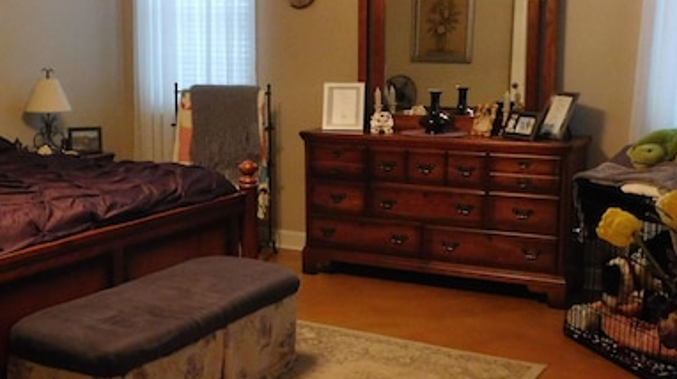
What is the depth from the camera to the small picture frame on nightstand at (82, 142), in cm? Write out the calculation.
Edge pixels: (65, 140), (102, 140)
Actual size across the line of sight ≈ 24.5 cm
Size in pixels = 102 - 65 = 37 px
Focal length ≈ 890 px
Distance from the camera = focal length · actual size / size in pixels = 890 · 24.5 / 37 = 589.3 cm
